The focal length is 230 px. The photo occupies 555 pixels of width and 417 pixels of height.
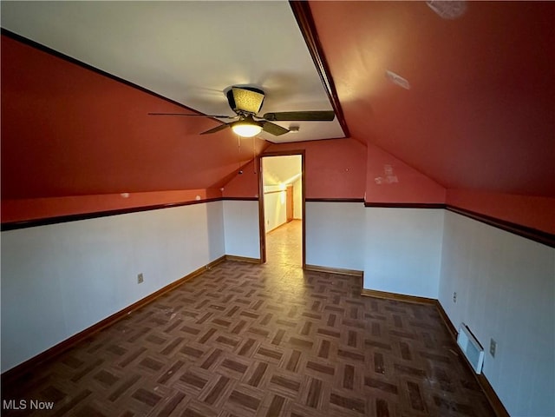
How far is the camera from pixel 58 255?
200 centimetres

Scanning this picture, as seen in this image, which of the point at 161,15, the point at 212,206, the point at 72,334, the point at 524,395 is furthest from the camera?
the point at 212,206

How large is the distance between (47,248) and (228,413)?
195 cm

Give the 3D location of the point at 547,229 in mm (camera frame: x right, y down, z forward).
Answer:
(1329, 105, 1129)

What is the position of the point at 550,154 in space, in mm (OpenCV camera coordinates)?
(972, -193, 818)

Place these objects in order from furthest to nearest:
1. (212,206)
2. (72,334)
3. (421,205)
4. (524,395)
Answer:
1. (212,206)
2. (421,205)
3. (72,334)
4. (524,395)

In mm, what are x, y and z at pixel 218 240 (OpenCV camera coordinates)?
(-1061, 574, 4160)

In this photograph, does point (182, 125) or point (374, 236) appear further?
point (374, 236)

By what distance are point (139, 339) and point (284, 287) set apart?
175 cm

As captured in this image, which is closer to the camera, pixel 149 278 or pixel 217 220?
pixel 149 278

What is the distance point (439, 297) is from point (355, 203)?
1.51m

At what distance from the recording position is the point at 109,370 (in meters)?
1.80

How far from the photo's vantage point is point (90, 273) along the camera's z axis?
224cm

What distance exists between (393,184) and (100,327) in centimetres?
350

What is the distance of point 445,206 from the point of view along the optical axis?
2.55m

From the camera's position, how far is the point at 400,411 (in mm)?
1453

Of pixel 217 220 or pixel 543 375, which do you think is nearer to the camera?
pixel 543 375

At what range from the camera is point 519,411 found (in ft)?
4.09

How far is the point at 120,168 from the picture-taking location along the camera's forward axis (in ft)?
6.97

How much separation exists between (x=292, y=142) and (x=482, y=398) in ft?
10.9

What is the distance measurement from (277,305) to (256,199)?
1871 mm

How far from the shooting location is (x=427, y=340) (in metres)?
2.09

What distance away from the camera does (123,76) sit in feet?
4.69
